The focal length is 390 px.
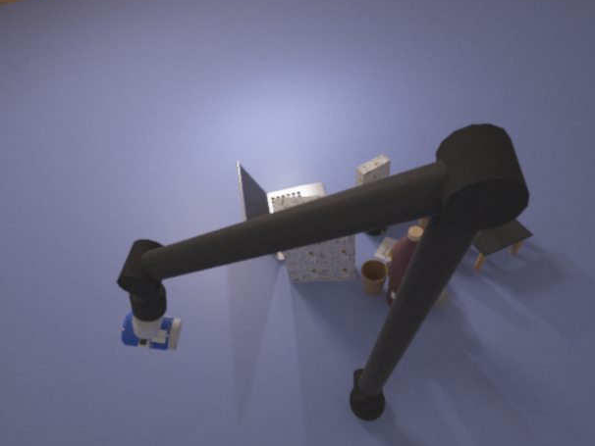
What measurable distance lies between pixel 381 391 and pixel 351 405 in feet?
0.39

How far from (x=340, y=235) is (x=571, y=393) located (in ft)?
2.81

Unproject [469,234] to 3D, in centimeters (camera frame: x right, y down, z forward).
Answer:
(16.4, 1.2, 38.6)

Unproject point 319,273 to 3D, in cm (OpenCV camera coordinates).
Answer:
(6.4, 15.3, 115.1)

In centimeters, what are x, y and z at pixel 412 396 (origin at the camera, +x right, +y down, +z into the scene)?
(28.0, 42.5, 94.2)

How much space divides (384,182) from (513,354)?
0.84m

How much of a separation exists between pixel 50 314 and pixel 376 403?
1074 mm

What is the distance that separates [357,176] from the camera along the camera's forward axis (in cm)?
124.2

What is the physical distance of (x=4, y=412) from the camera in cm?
101.6

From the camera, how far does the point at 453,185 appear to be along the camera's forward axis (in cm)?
33.5

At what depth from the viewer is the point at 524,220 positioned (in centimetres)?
124.4

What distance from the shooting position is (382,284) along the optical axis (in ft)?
3.53

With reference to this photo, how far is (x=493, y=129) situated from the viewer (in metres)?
0.35

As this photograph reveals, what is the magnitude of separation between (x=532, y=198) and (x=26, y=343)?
167.9cm

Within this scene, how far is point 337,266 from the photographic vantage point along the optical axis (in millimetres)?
1116

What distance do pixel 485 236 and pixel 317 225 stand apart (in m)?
0.85

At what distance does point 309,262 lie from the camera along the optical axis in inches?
43.53

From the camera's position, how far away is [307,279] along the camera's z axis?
117.9 centimetres
